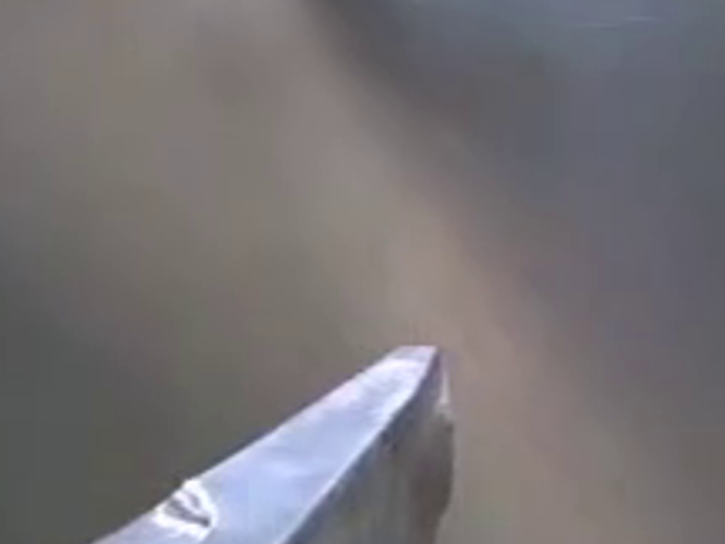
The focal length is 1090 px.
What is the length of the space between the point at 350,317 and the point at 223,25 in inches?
7.26

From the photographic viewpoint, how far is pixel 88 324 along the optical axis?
443mm

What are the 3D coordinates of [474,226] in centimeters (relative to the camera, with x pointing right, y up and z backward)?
(4.0, 1.6, -38.4)

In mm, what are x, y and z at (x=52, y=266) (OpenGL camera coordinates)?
(-119, 3, -471)

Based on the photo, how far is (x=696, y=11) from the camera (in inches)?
15.34

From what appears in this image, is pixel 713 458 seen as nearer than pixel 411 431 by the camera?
No

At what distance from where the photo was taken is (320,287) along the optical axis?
15.80 inches

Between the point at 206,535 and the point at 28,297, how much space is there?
0.41 meters

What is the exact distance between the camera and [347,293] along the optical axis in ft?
1.29

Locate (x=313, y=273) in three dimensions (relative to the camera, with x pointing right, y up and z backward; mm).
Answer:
(-16, 0, -406)

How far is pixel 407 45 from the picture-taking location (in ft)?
1.48

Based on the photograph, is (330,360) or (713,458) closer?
(713,458)

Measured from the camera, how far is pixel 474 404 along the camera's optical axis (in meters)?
0.35

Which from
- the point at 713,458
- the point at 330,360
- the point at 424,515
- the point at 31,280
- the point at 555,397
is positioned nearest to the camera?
the point at 424,515

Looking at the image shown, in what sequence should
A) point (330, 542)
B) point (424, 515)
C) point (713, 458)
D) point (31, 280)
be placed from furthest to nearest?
point (31, 280) > point (713, 458) > point (424, 515) > point (330, 542)

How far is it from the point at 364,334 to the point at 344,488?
0.30 m

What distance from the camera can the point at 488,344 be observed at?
356 mm

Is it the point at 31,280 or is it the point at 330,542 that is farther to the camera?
the point at 31,280

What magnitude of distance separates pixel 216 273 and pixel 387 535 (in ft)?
1.13

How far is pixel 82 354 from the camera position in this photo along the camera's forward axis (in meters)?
0.44

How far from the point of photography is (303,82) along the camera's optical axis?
1.527 ft

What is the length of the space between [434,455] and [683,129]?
0.29m

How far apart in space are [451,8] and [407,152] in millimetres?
74
